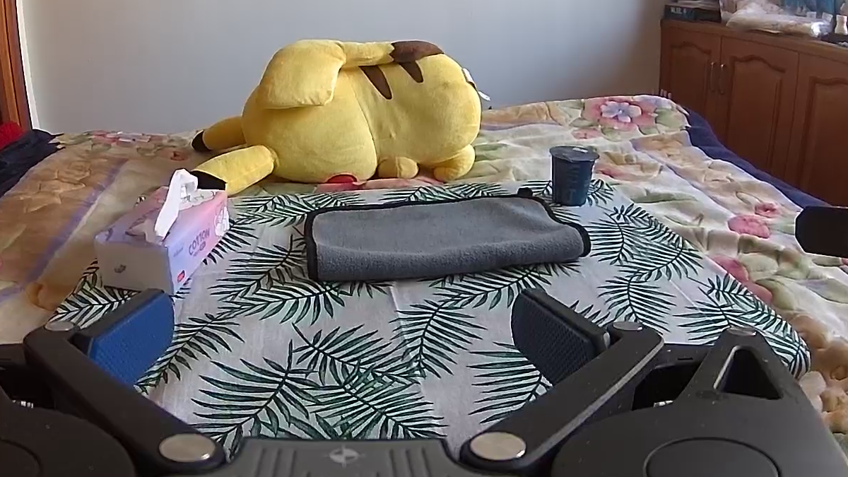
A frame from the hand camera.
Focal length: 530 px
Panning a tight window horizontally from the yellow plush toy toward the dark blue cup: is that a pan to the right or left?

Right.

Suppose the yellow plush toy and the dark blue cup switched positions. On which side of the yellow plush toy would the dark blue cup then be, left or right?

Left.

